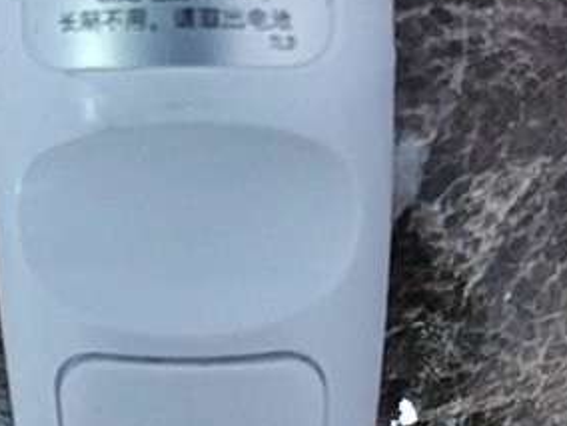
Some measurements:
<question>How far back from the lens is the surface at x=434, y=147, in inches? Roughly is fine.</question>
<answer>3 in</answer>
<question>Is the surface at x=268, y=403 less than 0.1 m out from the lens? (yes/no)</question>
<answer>Yes</answer>
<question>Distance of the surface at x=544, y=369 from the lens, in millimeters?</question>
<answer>94 mm</answer>
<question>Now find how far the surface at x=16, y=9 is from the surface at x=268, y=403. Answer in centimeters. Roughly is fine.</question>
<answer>5 cm</answer>
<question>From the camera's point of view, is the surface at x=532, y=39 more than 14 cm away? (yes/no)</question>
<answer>No</answer>
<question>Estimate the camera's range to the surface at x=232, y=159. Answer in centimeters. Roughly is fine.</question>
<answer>6 cm</answer>
